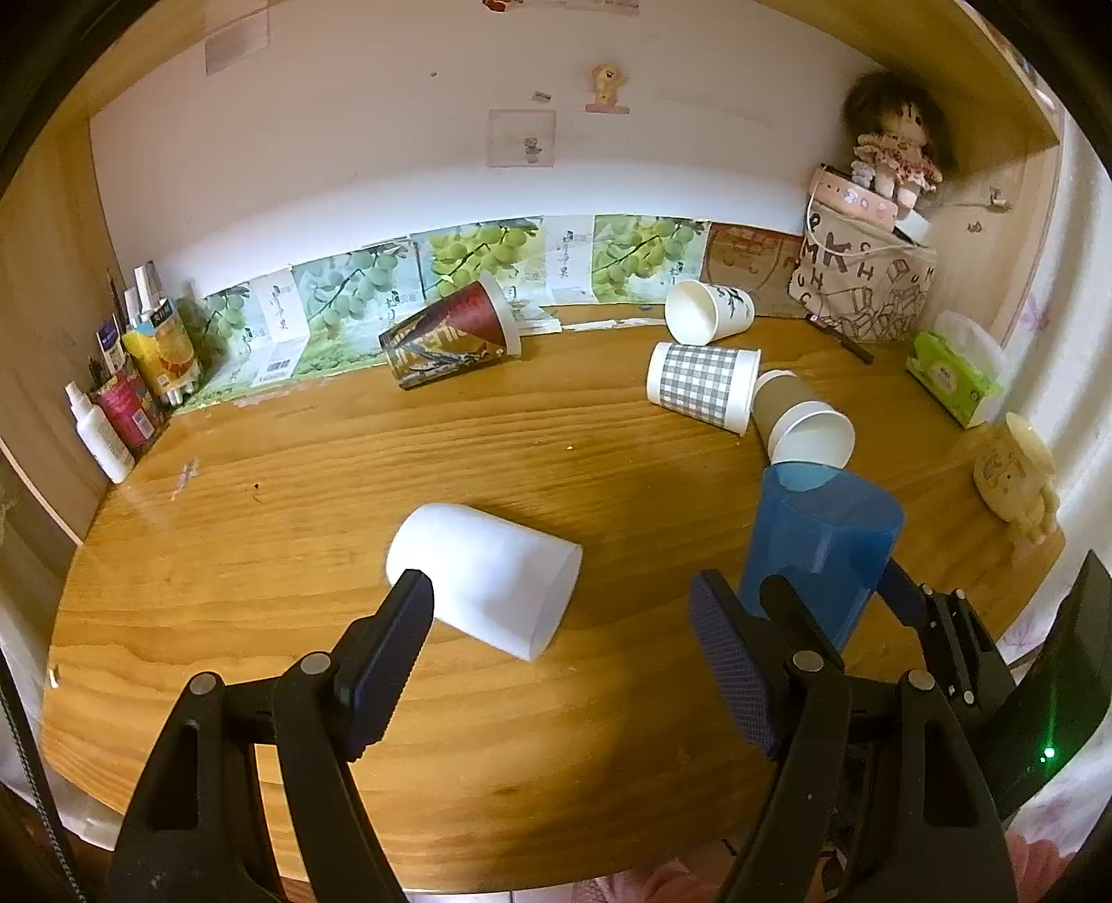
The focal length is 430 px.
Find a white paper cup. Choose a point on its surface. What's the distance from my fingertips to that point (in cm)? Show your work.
Where the fingertips would meet: at (556, 576), depth ≈ 13.1 cm
White paper cup: at (504, 581), depth ≈ 18.6 cm
Ahead = object depth − fingertip depth = 18.6 − 13.1 = 5.5 cm
Right of the fingertips ≈ -2.4 cm
Down from the fingertips ≈ 1.8 cm
Distance = √(ahead² + right² + down²) = √(5.5² + (-2.4)² + 1.8²) = 6.3 cm
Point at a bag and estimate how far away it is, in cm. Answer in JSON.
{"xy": [867, 293], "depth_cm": 40.7}
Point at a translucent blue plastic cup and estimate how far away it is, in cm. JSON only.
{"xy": [828, 528], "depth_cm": 13.9}
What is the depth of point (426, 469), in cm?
30.6
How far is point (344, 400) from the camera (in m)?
0.37
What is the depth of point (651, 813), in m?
0.15
